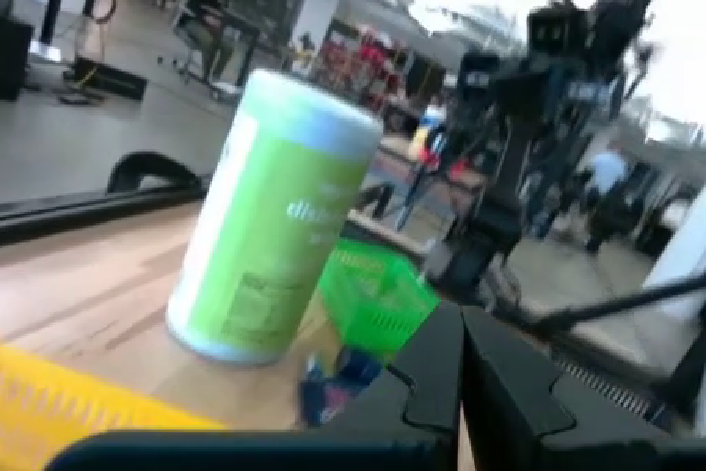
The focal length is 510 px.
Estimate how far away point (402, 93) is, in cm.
497.9
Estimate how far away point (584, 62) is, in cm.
53.5
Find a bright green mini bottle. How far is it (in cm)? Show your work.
Location: (302, 146)
Opposite edges: (206, 198), (331, 250)
Span in the image = √((331 − 206)² + (250 − 198)²) = 135 px
Physical span ≈ 10.0 cm
Depth = focal length × physical span ÷ span in the image = 510 × 10.0 ÷ 135 = 37.8 cm
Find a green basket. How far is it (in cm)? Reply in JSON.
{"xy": [378, 322], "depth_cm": 50.8}
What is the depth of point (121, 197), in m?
0.558
